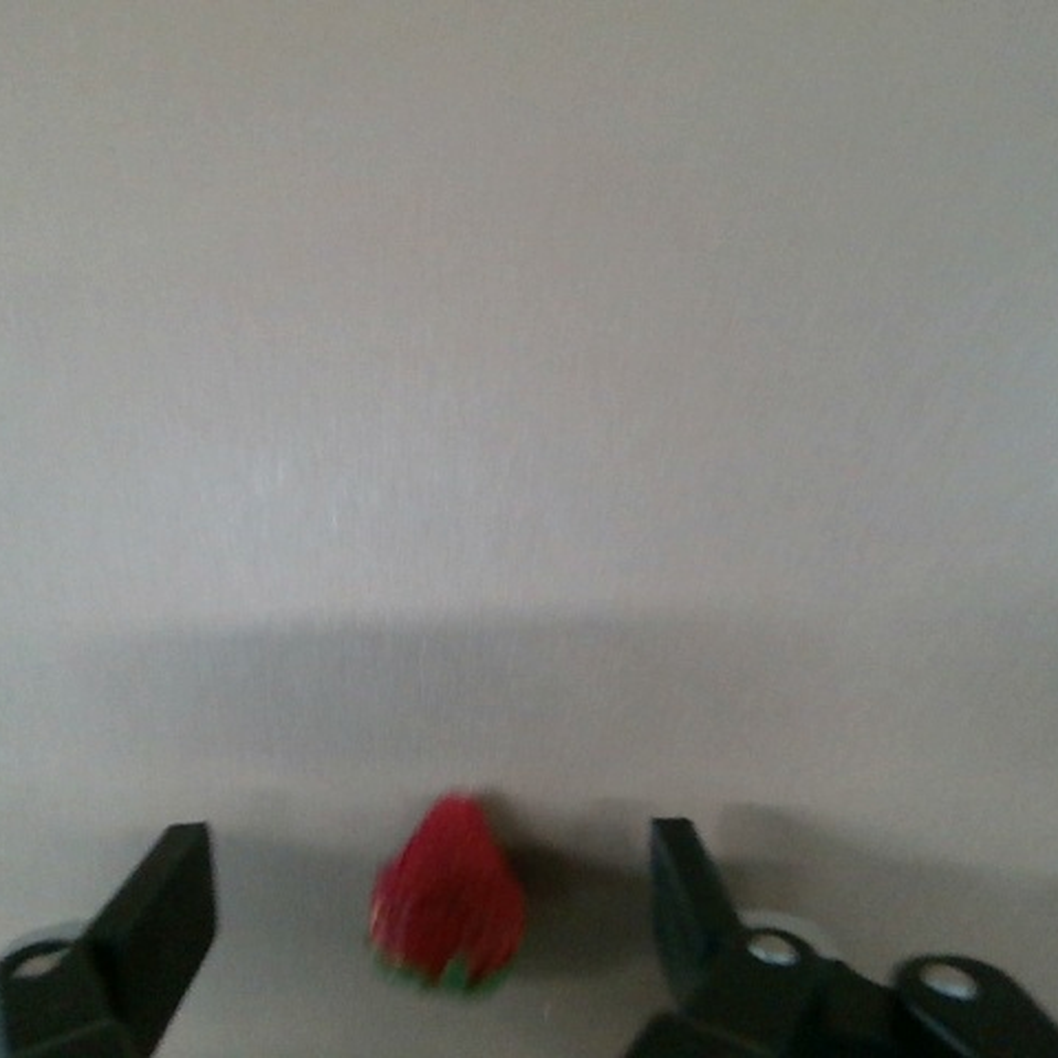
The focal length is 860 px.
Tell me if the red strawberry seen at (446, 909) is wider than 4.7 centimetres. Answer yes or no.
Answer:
no
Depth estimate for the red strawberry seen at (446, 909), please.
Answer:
It's 16.2 centimetres away.
